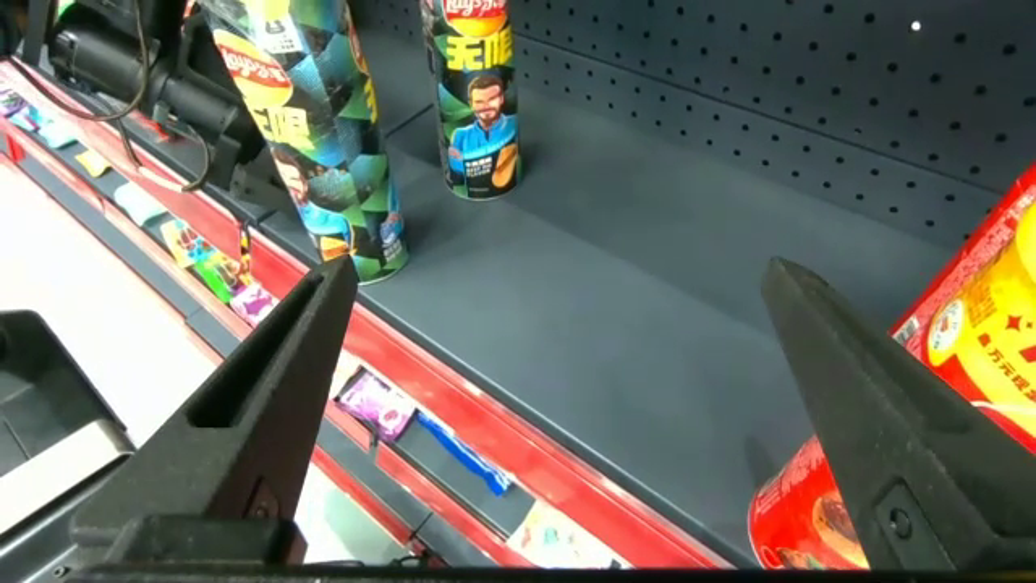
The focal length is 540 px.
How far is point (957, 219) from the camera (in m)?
0.380
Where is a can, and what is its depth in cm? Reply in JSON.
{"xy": [285, 39], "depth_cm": 23.9}
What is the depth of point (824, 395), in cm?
10.6
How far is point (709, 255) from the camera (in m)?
0.395
